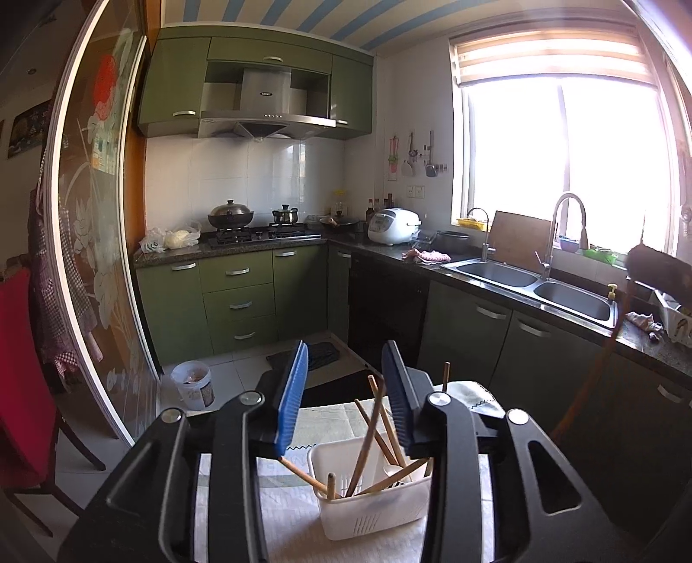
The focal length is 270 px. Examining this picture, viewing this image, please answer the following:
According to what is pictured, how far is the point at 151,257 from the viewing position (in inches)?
49.63

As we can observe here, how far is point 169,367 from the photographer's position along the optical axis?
1.445 metres

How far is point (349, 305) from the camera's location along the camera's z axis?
1695 millimetres

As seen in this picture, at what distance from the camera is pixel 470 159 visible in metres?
1.471

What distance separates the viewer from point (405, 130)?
1722 millimetres

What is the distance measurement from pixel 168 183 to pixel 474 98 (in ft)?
7.375

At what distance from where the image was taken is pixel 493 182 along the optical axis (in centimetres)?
137.3

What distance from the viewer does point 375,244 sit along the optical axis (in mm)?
1573

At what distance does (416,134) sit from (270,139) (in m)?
1.148

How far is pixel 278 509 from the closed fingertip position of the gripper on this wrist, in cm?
30.1

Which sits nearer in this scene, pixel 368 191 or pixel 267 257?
pixel 267 257

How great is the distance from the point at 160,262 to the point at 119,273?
0.299 m

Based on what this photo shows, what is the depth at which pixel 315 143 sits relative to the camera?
2.106 meters

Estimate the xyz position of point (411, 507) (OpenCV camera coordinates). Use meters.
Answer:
(0.071, 0.234, 0.198)

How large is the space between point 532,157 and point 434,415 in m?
1.656

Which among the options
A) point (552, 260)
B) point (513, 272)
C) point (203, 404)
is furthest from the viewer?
point (203, 404)

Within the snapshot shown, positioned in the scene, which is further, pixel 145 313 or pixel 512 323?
pixel 145 313

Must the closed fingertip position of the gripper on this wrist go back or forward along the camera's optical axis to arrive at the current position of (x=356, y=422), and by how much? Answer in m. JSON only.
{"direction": "forward", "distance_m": 0.291}

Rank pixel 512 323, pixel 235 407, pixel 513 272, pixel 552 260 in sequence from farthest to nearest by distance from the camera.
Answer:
1. pixel 513 272
2. pixel 552 260
3. pixel 512 323
4. pixel 235 407

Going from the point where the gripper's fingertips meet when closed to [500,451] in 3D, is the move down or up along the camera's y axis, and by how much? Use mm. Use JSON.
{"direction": "down", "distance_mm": 18}

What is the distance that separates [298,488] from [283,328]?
62.77 inches

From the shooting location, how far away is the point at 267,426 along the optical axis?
0.234 feet

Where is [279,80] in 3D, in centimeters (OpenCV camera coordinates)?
(-46.6, -146.9, 147.5)

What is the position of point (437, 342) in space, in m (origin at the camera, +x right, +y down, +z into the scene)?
(0.417, 0.264, 1.121)

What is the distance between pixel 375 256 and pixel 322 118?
1058 millimetres

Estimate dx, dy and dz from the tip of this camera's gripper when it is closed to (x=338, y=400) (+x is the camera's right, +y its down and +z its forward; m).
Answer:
(-0.029, 0.620, 1.264)

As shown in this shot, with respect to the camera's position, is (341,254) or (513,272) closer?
(513,272)
